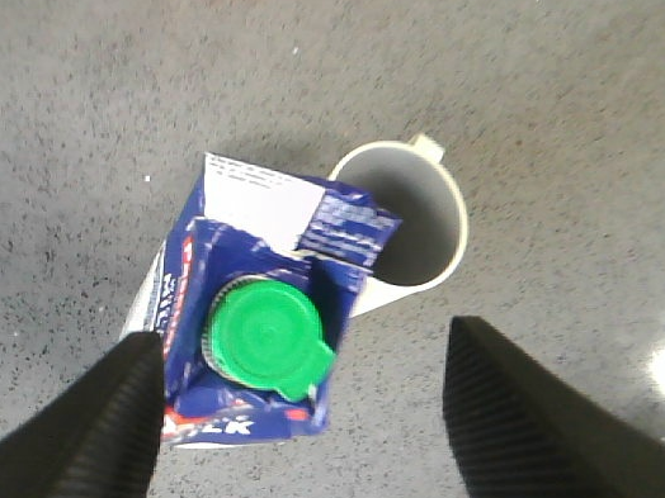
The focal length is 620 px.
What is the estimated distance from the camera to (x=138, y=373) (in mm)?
99

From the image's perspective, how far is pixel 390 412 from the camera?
396 millimetres

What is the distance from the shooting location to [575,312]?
45.9 centimetres

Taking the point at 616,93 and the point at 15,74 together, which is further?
the point at 616,93

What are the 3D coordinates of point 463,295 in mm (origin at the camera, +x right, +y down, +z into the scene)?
(91, 32, 435)

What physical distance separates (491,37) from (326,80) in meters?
0.157

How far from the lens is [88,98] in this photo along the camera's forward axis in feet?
1.294

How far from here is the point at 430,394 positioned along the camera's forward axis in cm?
40.8

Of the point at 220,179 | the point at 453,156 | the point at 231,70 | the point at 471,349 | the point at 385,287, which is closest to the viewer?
the point at 471,349

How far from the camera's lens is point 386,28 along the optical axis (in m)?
0.480

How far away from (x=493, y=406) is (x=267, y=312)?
0.107 meters

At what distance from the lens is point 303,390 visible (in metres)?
0.199

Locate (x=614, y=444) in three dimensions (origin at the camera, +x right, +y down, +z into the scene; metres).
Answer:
(0.034, 0.023, 0.078)

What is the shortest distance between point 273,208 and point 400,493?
253 mm

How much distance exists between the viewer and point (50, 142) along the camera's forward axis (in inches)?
14.92

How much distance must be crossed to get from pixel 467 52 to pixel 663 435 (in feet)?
1.038

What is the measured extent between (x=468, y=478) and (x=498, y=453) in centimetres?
1.5

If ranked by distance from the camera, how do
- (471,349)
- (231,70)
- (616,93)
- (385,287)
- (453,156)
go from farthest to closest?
1. (616,93)
2. (453,156)
3. (231,70)
4. (385,287)
5. (471,349)

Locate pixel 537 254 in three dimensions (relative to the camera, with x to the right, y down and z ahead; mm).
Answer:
(151, 3, 463)

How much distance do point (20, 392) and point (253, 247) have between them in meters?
0.213

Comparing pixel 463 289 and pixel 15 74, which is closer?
pixel 15 74

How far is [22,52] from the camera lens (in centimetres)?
38.8

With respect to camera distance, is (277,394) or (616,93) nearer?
(277,394)
